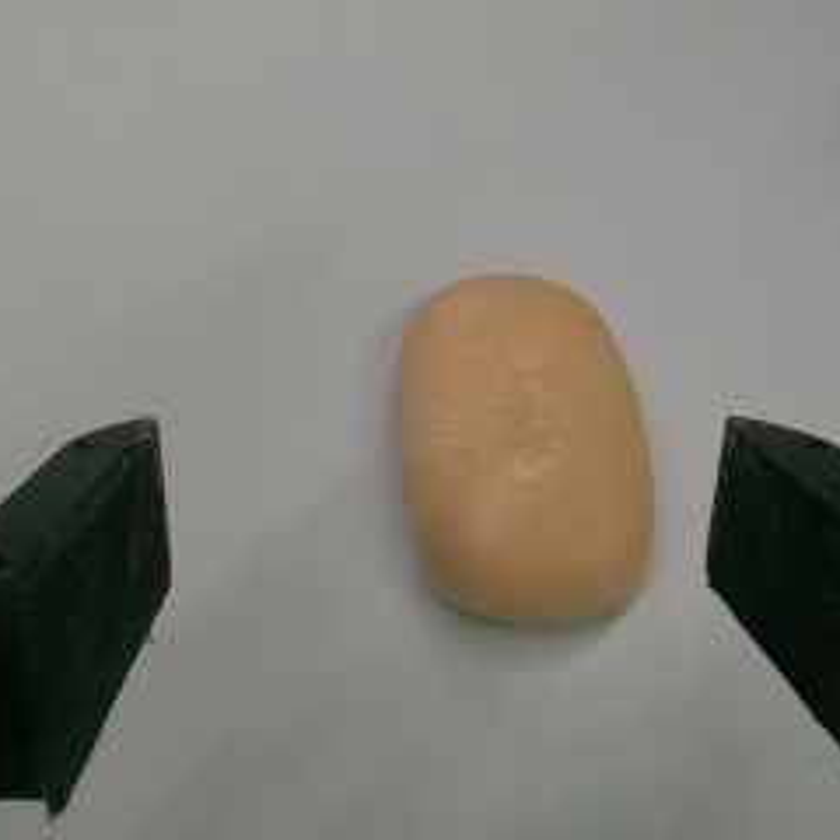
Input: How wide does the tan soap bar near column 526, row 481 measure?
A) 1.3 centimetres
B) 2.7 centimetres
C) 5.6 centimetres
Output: C)
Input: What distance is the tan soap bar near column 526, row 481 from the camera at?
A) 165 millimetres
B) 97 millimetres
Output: A)
